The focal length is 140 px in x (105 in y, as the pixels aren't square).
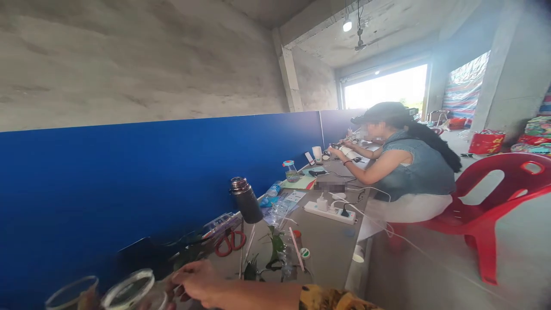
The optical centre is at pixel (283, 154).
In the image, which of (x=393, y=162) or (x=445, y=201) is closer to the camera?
(x=393, y=162)

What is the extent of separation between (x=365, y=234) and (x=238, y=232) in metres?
1.143

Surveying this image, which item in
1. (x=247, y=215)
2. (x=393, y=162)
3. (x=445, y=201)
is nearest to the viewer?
(x=247, y=215)

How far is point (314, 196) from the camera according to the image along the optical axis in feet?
2.333

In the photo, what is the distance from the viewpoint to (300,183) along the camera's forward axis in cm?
86.2

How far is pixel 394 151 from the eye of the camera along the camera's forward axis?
0.632m

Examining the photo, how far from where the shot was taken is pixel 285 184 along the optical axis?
0.893 meters

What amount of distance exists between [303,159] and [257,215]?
71.1cm

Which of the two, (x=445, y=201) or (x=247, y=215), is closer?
(x=247, y=215)

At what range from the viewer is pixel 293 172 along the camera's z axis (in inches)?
35.76

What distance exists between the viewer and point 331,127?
1.615 metres

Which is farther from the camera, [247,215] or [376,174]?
[376,174]

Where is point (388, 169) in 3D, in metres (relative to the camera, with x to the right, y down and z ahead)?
(0.520, 0.101, 0.672)

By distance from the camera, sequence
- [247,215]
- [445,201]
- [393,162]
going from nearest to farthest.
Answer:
[247,215] → [393,162] → [445,201]

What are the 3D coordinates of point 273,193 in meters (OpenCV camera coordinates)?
(-0.057, 0.291, 0.763)

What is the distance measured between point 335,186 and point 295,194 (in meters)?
0.238

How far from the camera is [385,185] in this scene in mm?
779

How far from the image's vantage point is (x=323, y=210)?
544 millimetres

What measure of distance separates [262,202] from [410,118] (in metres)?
0.965

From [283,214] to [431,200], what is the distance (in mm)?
762

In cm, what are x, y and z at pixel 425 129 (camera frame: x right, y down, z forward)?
(71.4, -16.2, 68.4)

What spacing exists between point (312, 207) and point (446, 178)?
27.49 inches

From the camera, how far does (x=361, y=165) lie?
40.76 inches
